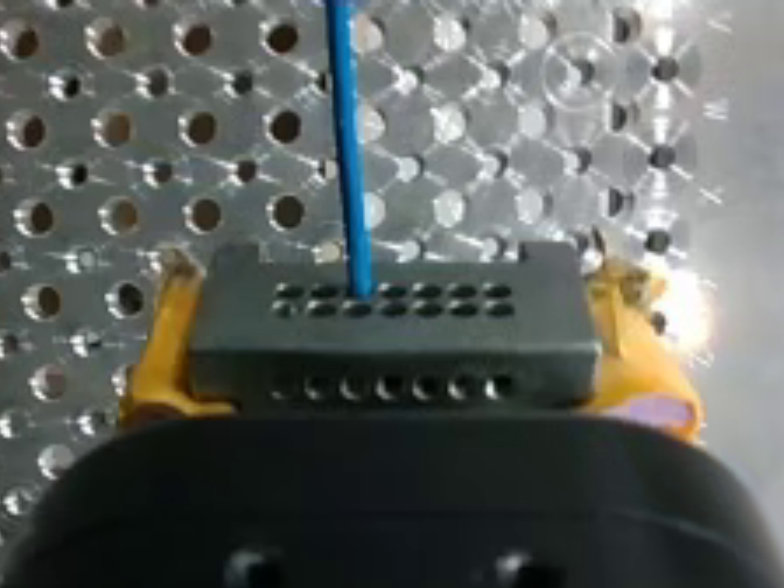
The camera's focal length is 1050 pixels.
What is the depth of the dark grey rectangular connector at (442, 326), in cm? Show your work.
Real size ~ 4.7 cm
Edges: (193, 329), (592, 325)
Size in the image = sqrt((592 - 193)**2 + (329 - 325)**2) = 399 px
Distance = focal length * real size / size in the image = 1050 * 4.7 / 399 = 12.4 cm
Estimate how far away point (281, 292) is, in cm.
13.1
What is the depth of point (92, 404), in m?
0.262
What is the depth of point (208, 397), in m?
0.124
